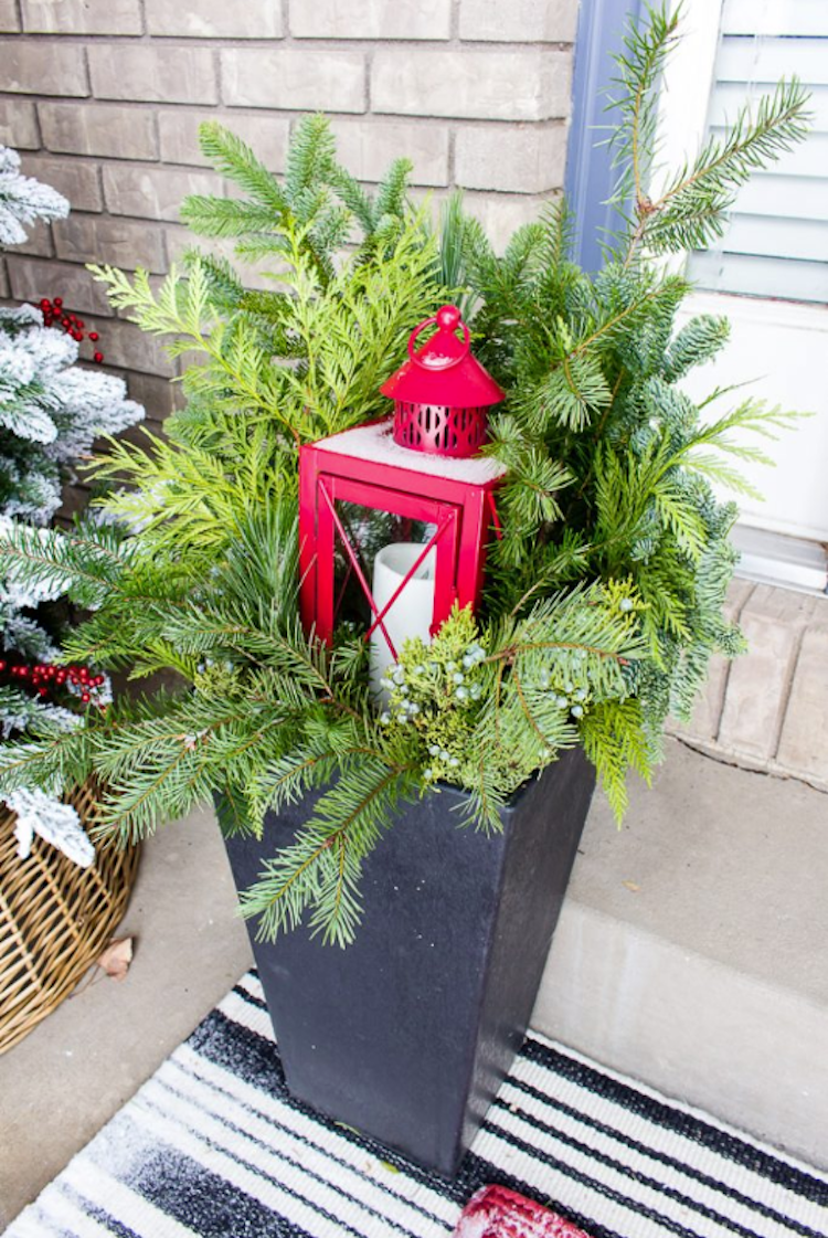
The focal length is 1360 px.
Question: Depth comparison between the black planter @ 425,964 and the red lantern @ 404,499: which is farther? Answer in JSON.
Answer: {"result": "black planter"}

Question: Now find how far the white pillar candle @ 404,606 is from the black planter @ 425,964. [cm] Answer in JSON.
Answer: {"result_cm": 38.0}

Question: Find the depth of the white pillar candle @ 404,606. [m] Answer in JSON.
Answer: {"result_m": 1.295}

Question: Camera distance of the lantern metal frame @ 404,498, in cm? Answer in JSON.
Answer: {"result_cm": 120.6}

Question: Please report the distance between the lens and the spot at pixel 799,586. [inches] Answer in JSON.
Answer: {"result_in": 72.7}

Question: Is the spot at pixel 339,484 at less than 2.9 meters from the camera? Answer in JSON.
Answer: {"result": true}

